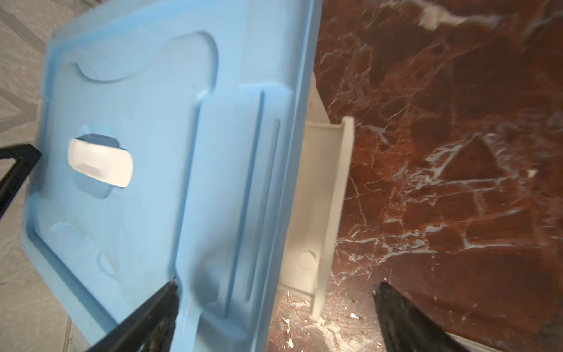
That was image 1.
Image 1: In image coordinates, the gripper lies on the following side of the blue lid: right.
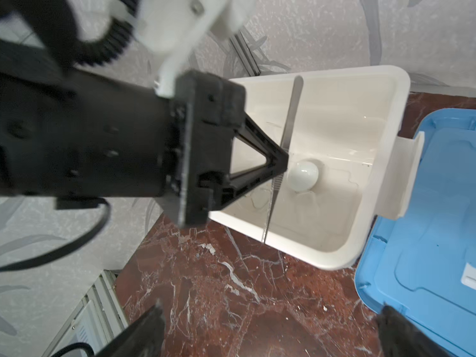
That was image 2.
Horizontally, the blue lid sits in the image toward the right.
